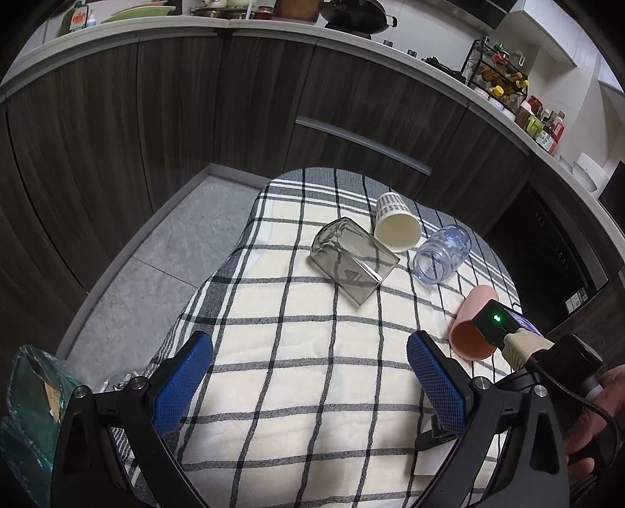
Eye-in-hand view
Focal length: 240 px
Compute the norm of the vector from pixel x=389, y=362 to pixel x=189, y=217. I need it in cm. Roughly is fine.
97
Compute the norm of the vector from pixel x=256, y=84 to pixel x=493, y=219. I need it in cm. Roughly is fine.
118
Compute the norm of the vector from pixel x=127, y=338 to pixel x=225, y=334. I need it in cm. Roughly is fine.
63
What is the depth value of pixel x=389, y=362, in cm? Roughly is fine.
25
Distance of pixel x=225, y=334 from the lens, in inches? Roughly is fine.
9
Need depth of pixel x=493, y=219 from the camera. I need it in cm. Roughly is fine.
85
